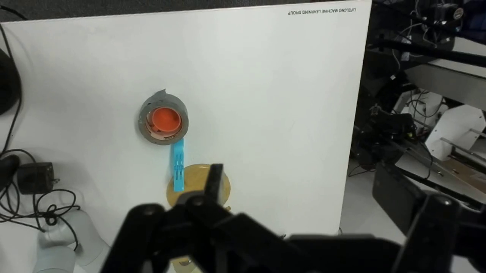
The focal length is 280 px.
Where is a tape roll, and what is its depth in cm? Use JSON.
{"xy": [162, 116], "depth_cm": 59.5}
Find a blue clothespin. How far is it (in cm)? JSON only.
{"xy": [177, 146], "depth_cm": 62.8}
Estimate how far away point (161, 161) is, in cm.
67.8
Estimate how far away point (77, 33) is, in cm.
52.0
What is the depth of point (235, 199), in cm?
78.1
